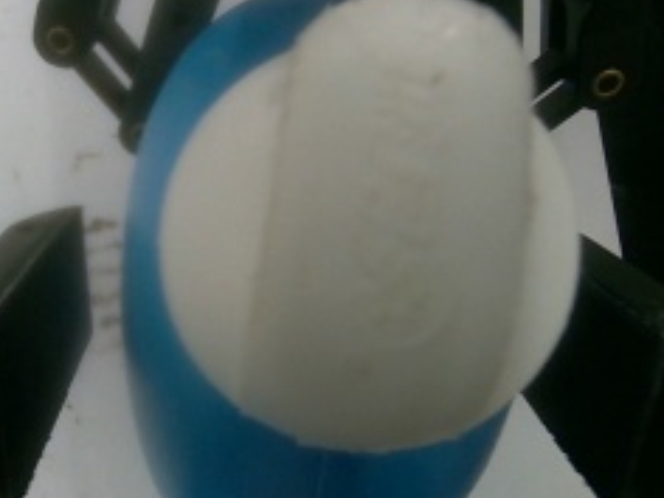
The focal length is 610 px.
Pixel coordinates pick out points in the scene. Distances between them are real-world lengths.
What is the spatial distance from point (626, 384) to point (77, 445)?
258 mm

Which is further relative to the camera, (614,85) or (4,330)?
(614,85)

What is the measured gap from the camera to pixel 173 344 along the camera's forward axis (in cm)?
8.1

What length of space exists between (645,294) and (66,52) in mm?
95

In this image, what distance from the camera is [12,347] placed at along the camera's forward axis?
7.1cm

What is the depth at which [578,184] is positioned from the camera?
307mm

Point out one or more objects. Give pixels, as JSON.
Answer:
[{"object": "cap", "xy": [361, 212]}]

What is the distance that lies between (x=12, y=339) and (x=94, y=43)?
5.8 centimetres

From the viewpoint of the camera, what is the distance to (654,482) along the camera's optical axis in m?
0.081

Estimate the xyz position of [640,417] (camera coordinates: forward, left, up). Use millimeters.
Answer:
(78, -35, -19)

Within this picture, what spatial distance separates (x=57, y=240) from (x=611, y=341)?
76 millimetres

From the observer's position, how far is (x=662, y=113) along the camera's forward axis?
0.411m

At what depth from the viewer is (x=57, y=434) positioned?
272mm

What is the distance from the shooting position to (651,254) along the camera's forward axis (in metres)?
0.440

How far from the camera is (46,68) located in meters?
0.272

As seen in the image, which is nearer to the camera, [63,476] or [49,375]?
[49,375]

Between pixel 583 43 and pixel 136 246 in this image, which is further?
pixel 583 43

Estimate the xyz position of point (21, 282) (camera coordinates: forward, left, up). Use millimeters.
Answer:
(74, 40, -5)
